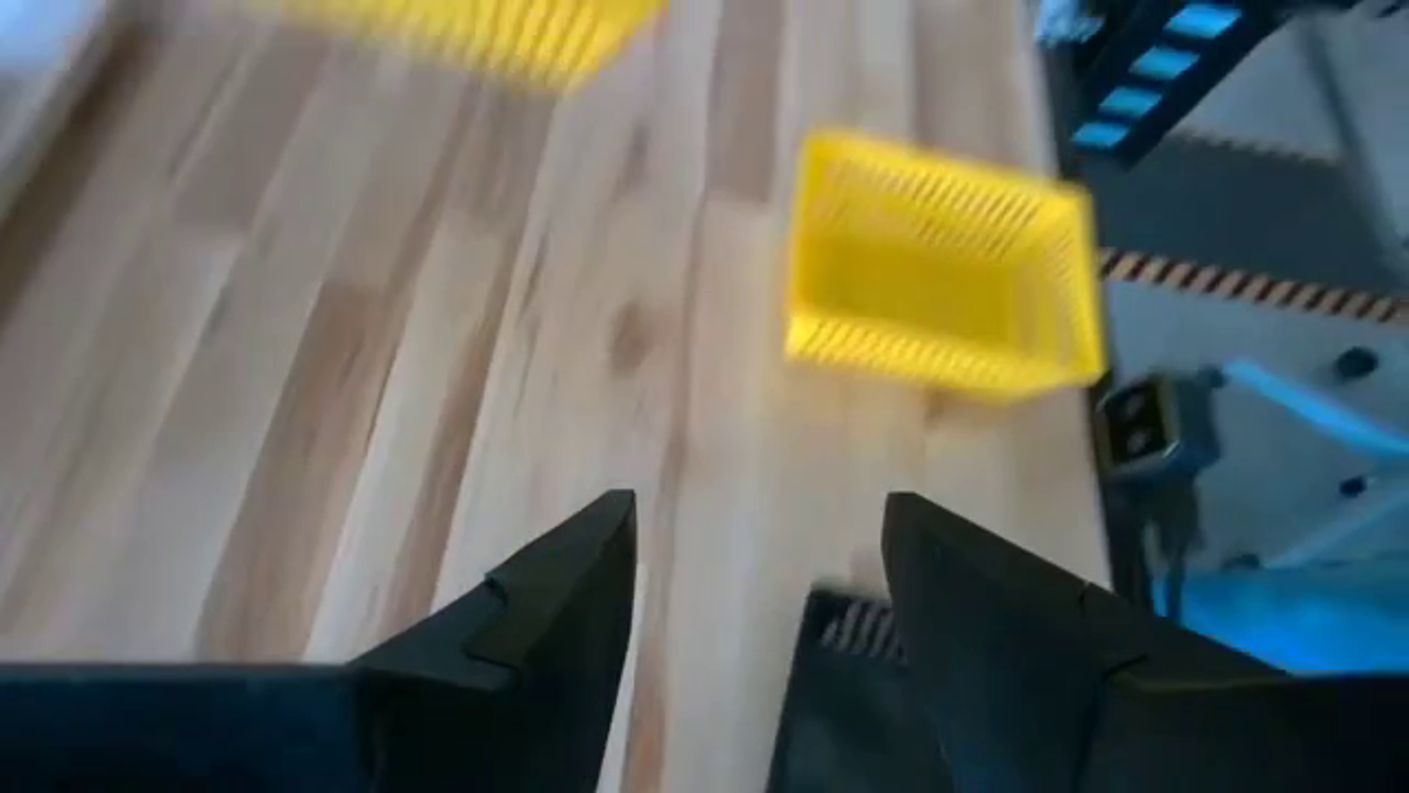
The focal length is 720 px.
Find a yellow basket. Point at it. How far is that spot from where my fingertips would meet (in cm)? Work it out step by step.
Where the fingertips would meet: pixel (775, 528), depth ≈ 11.0 cm
Yellow basket: pixel (941, 287), depth ≈ 40.9 cm
Ahead = object depth - fingertip depth = 40.9 - 11.0 = 29.9 cm
Right of the fingertips ≈ 12.3 cm
Down from the fingertips ≈ -8.6 cm
Straight-line distance = sqrt(ahead^2 + right^2 + down^2) = sqrt(29.9^2 + 12.3^2 + (-8.6)^2) = 33.5 cm
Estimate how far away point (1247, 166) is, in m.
1.715
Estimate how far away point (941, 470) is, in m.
0.365
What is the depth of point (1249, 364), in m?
1.491
